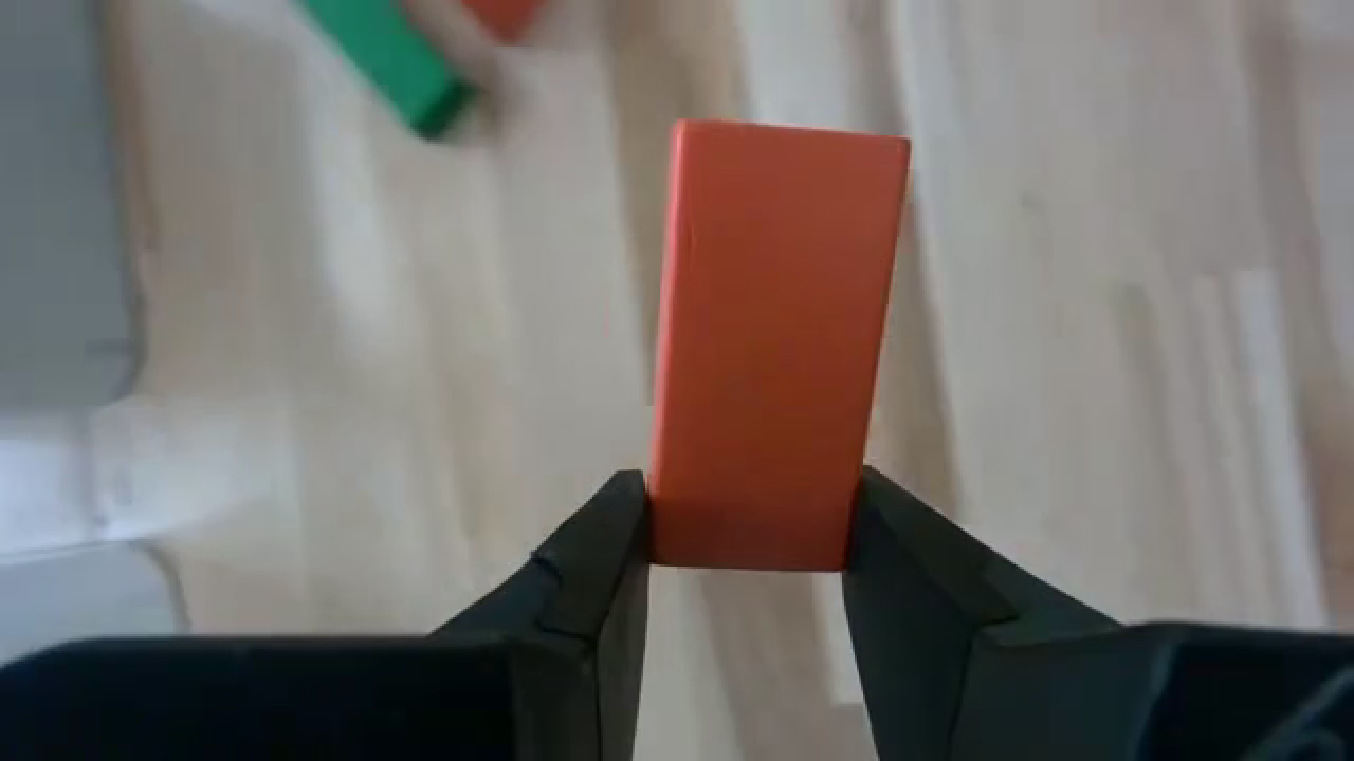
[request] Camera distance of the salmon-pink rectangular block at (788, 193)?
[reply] 3.4 in
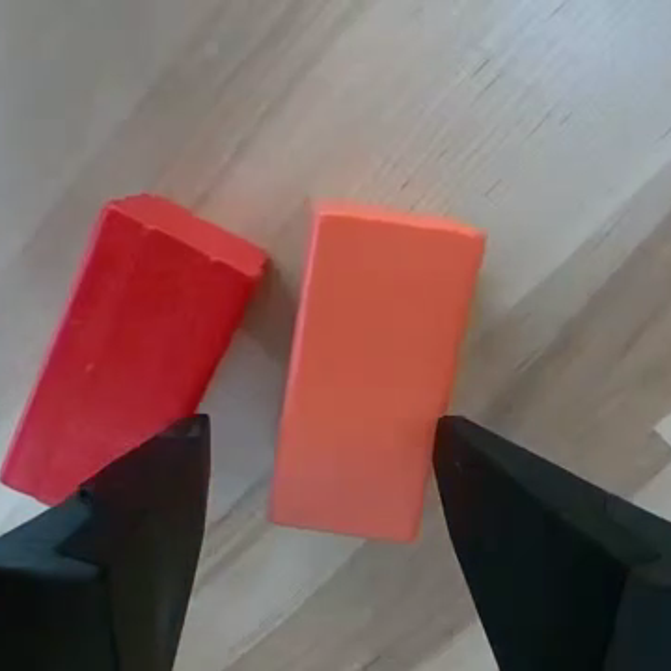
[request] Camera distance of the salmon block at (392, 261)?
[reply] 3.9 in
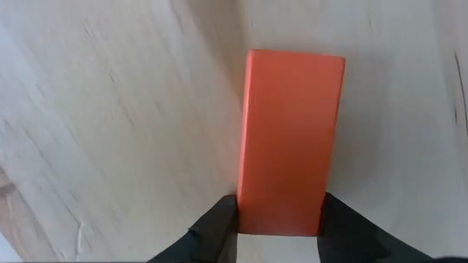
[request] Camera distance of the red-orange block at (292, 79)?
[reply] 3.3 in
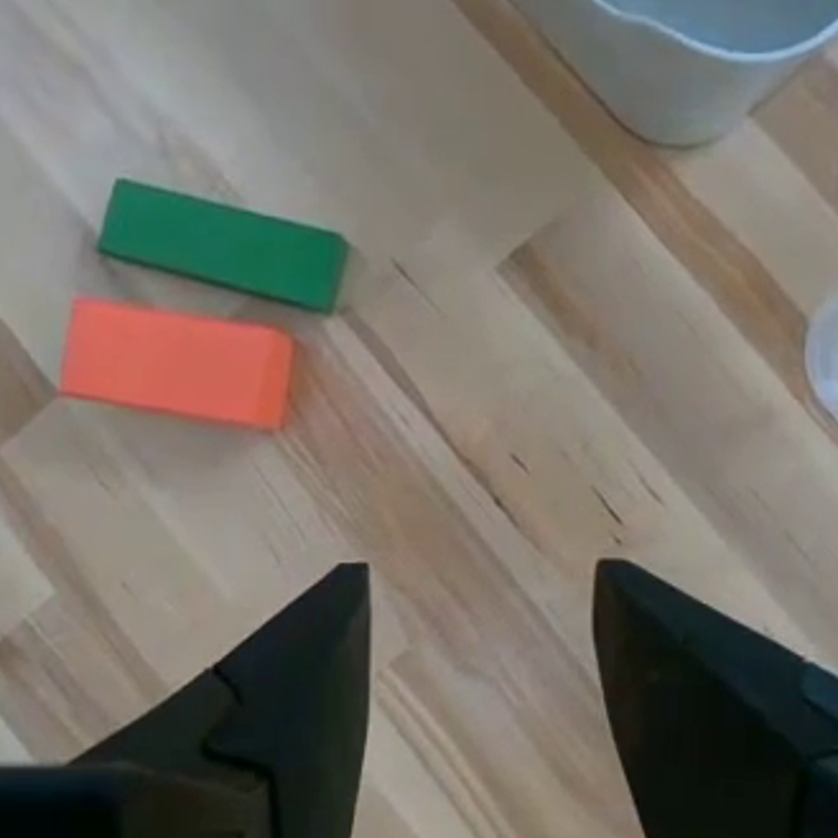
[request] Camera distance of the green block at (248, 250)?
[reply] 10.0 in
